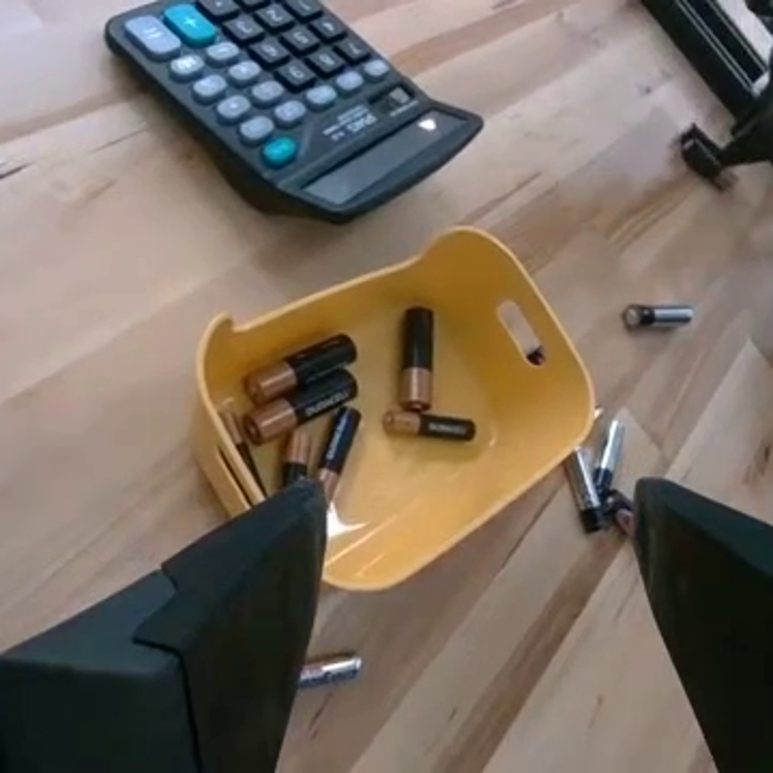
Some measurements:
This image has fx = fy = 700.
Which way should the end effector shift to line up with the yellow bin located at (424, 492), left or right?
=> left
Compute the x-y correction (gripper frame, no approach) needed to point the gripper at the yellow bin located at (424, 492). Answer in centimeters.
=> left 1.2; down 9.1
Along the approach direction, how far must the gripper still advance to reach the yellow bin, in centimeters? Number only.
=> 17.8
